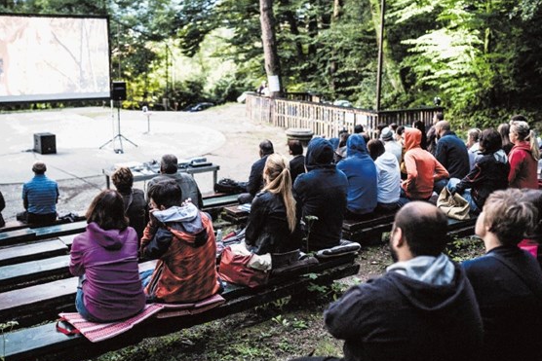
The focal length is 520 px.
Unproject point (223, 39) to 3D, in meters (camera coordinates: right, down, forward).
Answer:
(-2.17, -6.48, 23.73)

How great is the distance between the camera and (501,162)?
19.2 feet

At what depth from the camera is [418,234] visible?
204 cm

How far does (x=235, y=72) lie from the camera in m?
30.9

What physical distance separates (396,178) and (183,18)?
64.6 feet

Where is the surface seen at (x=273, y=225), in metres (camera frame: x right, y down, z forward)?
(0.02, 0.36, 4.16)

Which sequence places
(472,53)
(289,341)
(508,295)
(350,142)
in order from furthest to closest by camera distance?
(472,53) → (350,142) → (289,341) → (508,295)

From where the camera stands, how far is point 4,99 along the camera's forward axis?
12606mm

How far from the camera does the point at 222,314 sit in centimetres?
393

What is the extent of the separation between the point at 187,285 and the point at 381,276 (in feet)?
6.50

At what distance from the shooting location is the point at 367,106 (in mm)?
19244

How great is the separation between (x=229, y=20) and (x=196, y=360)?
70.9ft

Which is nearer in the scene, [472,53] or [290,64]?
[472,53]

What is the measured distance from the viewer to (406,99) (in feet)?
60.6

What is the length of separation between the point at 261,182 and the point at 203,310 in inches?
105

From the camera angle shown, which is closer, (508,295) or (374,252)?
(508,295)

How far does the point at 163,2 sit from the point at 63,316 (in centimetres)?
2868

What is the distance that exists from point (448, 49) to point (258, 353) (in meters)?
12.7

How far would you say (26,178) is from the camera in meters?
10.4

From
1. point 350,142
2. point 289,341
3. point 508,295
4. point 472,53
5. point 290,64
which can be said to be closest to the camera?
point 508,295

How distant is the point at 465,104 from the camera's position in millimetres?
15835

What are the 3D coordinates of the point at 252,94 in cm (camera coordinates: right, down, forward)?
(-70, -331, 1999)

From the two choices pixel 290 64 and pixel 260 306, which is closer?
pixel 260 306
